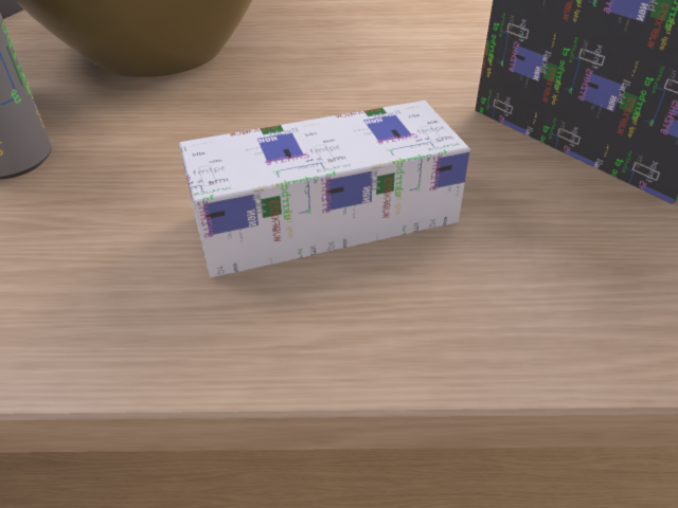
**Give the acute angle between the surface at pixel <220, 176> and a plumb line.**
about 90 degrees

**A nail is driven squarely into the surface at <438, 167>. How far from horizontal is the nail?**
about 0 degrees

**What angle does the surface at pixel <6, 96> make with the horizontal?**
about 90 degrees

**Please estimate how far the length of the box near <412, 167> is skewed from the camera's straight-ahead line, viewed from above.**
about 72 degrees

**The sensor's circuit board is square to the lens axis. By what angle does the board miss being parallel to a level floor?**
about 48 degrees

